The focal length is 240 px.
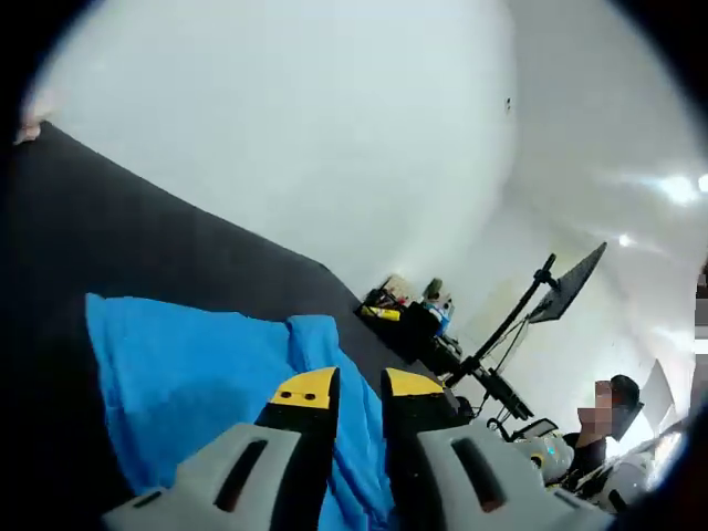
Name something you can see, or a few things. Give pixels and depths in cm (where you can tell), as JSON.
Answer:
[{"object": "blue cloth", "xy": [188, 376], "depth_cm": 13.3}, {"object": "dark panel", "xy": [569, 290]}, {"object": "black table", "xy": [166, 243], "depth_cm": 24.3}]

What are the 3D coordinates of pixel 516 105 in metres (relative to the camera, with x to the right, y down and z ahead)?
(1.172, -1.210, 1.141)

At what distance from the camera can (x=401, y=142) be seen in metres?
0.732

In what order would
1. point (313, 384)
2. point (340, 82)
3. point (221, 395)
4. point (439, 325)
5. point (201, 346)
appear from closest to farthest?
point (313, 384)
point (221, 395)
point (201, 346)
point (340, 82)
point (439, 325)

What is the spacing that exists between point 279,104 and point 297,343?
1.580ft

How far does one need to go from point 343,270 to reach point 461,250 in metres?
1.704

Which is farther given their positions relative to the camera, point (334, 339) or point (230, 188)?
point (230, 188)

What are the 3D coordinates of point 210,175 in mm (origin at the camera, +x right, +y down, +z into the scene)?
(-325, -201, 409)

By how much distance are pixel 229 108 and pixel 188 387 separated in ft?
1.583

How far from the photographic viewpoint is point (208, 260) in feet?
1.004

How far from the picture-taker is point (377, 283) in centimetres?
135.1

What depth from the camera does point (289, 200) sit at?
23.84 inches

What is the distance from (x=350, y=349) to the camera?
16.77 inches

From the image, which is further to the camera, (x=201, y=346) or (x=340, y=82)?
(x=340, y=82)

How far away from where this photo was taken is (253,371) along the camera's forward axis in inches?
7.93

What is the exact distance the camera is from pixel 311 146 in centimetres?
53.6

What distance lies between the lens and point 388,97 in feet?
1.853

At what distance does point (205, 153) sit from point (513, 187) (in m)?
2.796
